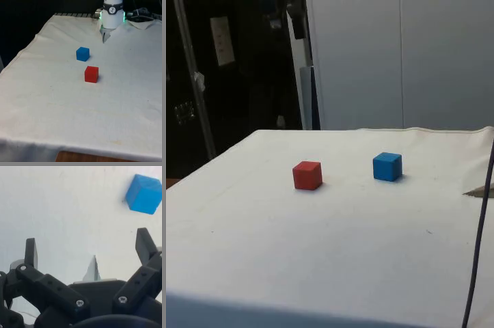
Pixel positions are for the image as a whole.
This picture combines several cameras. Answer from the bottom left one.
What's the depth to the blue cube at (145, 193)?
51.5 centimetres.
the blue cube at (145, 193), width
6.9 centimetres.
